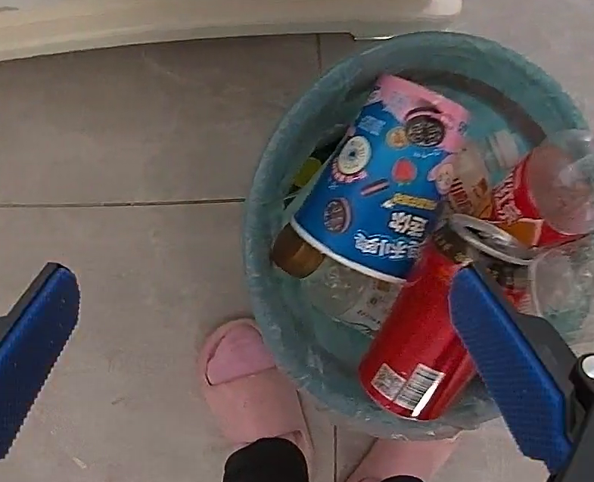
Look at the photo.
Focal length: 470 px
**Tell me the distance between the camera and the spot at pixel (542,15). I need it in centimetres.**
about 52.6 centimeters

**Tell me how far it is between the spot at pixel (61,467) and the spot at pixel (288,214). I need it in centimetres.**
about 54.2 centimeters

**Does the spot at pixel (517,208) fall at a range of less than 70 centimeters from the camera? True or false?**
true

